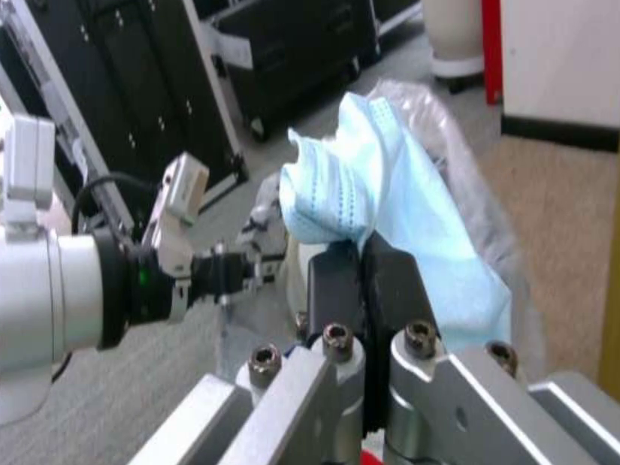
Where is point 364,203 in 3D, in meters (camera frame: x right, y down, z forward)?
(0.019, -0.008, 0.129)

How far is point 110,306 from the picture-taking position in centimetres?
26.8

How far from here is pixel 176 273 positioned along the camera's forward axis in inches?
11.65

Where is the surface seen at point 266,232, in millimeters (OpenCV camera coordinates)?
(-41, 0, 348)

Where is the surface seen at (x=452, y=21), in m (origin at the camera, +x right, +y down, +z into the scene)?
(0.549, -0.608, 1.386)

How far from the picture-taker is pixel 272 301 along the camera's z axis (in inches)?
13.57

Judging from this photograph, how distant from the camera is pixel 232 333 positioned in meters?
0.32

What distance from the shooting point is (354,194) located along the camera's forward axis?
0.419ft

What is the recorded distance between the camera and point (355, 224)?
12.8cm

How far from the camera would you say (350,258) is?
0.13 m

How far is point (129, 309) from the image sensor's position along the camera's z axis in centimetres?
28.1

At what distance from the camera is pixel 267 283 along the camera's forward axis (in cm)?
34.5

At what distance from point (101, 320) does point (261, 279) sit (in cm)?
13.0
